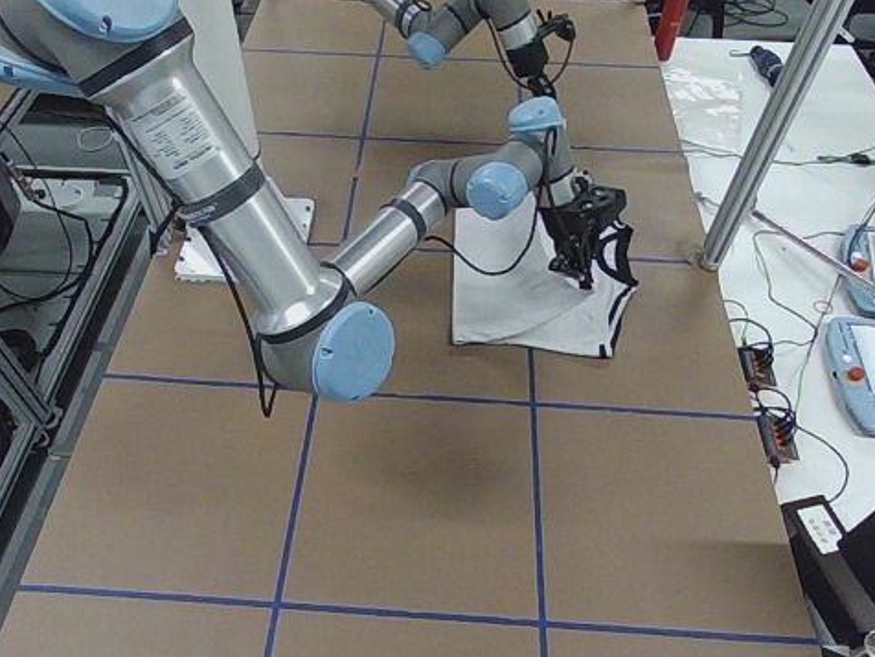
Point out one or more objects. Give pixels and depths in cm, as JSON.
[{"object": "aluminium frame post", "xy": [796, 94], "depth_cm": 111.3}, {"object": "red fire extinguisher", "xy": [671, 11], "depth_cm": 203.0}]
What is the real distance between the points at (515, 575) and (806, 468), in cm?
64.8
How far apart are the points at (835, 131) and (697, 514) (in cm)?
147.0
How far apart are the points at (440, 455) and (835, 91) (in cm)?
185.0
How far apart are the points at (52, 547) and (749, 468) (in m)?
1.156
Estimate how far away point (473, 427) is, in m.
1.209
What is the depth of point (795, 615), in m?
1.016
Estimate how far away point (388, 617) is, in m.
1.012
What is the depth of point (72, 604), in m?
1.026
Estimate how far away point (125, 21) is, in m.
0.545
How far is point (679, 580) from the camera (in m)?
1.047
